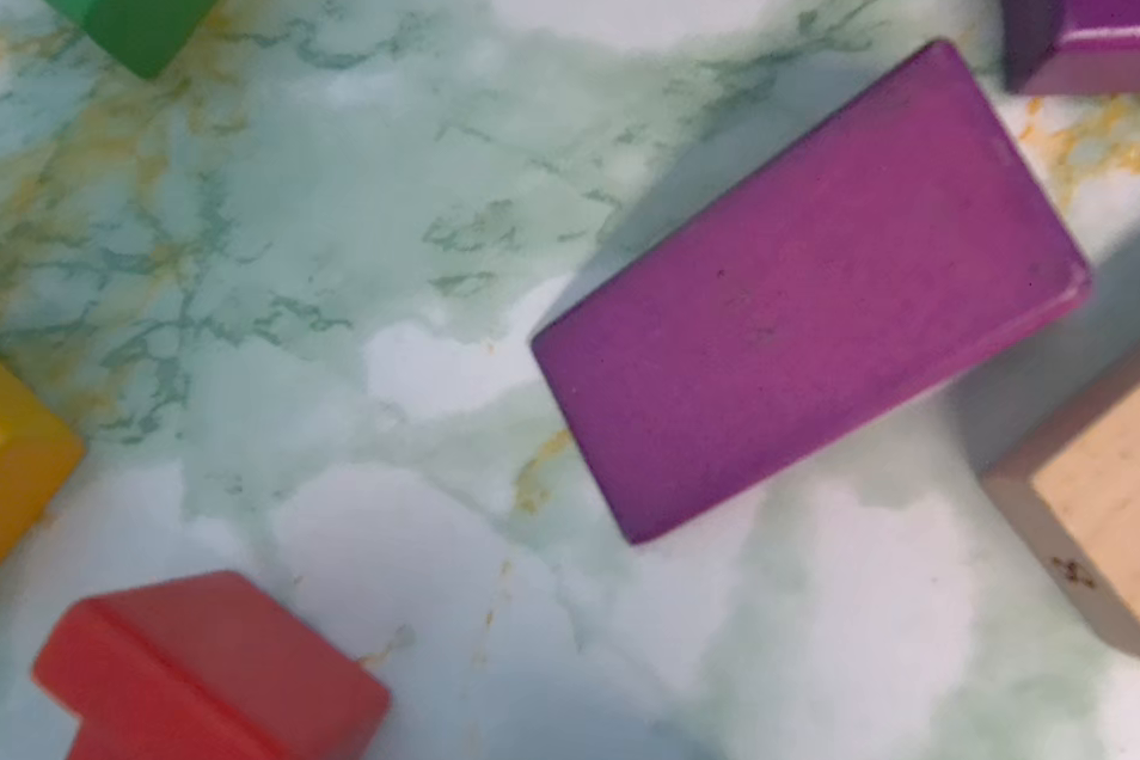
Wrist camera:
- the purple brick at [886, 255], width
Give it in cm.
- The breadth of the purple brick at [886, 255] is about 2.9 centimeters.
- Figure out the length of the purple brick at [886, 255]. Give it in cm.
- The true length of the purple brick at [886, 255], not its pixel size, is 5.7 centimeters.
